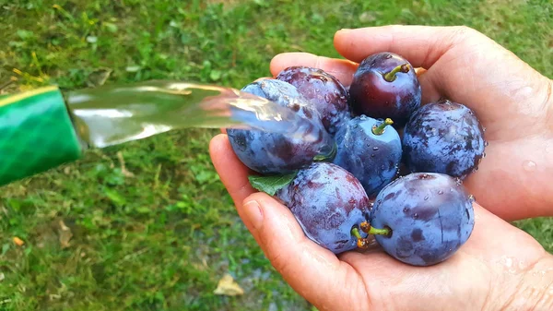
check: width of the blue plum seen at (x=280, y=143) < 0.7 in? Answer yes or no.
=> no
